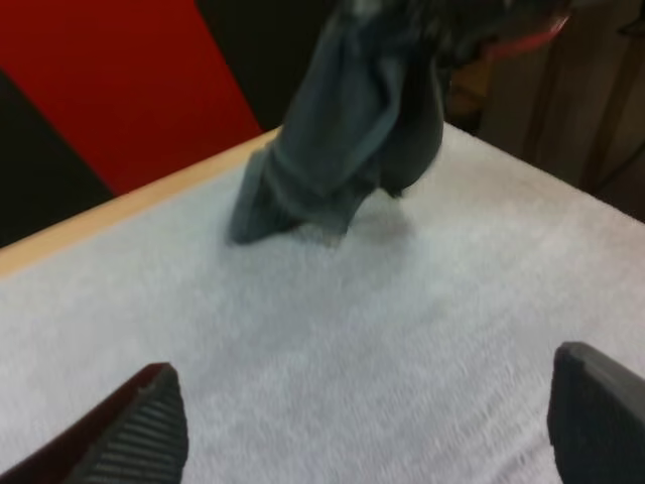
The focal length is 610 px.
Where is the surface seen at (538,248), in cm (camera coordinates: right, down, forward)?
(19.0, -0.3, 57.6)

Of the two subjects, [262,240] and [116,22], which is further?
[116,22]

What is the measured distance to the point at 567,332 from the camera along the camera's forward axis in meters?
0.509

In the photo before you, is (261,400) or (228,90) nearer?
(261,400)

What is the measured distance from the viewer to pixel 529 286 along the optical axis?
54.0cm

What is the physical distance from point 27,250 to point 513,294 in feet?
1.438

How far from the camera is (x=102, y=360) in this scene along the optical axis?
494 millimetres

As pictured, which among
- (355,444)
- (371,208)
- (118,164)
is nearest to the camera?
(355,444)

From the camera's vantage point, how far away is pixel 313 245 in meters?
0.584

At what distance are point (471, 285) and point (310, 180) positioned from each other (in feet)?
0.570

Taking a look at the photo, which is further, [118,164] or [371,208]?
[118,164]

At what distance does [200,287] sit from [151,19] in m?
0.488

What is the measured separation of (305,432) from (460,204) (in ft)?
0.915

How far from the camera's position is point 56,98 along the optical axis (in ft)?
2.710

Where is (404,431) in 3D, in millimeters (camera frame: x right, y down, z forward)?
(50, 128, 440)

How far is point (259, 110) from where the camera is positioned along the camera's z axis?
1.085 meters

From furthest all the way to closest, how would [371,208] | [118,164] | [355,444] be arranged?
1. [118,164]
2. [371,208]
3. [355,444]

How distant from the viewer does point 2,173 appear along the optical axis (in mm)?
836

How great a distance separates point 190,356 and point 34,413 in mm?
119

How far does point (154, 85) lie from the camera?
91.6 cm

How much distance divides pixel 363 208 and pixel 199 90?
0.484m

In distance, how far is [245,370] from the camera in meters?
0.487

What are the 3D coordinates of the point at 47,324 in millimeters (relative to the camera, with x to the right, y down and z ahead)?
(-238, 60, 514)
